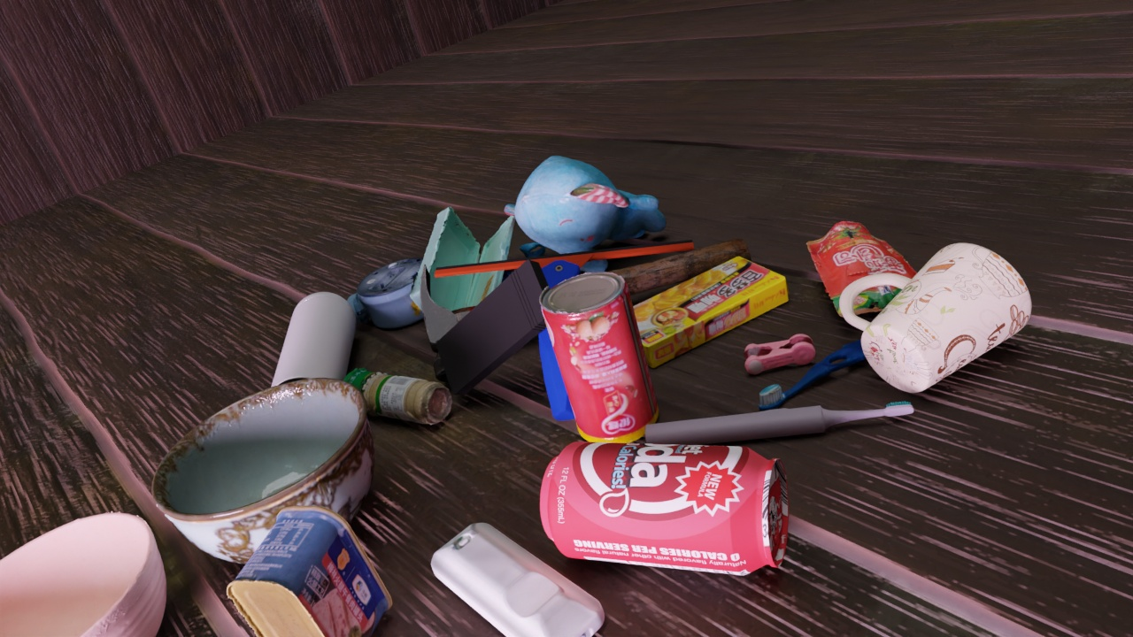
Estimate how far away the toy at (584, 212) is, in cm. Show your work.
Opposite edges: (521, 250), (662, 212)
Real size ~ 16.2 cm
Apparent size = sqrt((662 - 521)**2 + (250 - 212)**2) = 146 px
Focal length ~ 810 px
Distance = focal length * real size / apparent size = 810 * 16.2 / 146 = 89.9 cm
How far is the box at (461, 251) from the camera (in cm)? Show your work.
Opposite edges: (445, 208), (422, 310)
Real size ~ 11.6 cm
Apparent size = sqrt((445 - 422)**2 + (310 - 208)**2) = 105 px
Distance = focal length * real size / apparent size = 810 * 11.6 / 105 = 89.5 cm
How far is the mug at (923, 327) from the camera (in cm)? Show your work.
Opposite edges: (865, 358), (1017, 271)
Real size ~ 13.2 cm
Apparent size = sqrt((1017 - 865)**2 + (358 - 271)**2) = 175 px
Distance = focal length * real size / apparent size = 810 * 13.2 / 175 = 61.1 cm
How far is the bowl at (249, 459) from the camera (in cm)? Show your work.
Opposite edges: (160, 509), (368, 421)
Real size ~ 17.0 cm
Apparent size = sqrt((368 - 160)**2 + (509 - 421)**2) = 226 px
Distance = focal length * real size / apparent size = 810 * 17.0 / 226 = 60.9 cm
